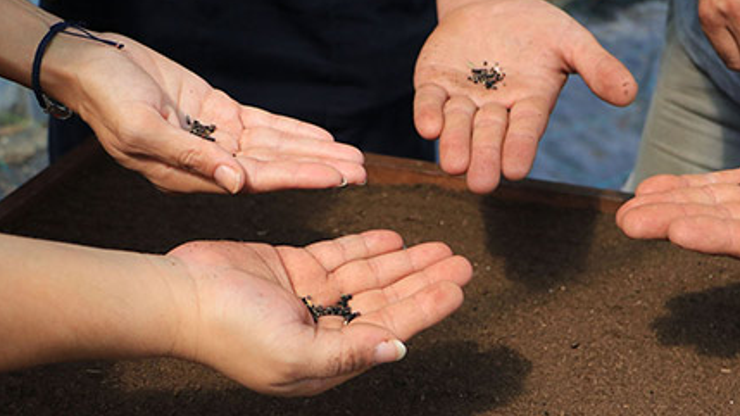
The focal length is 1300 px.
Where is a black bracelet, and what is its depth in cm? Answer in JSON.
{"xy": [38, 59], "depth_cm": 73.3}
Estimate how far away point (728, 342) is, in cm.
77.7
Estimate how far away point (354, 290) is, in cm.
69.0
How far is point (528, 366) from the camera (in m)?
0.753
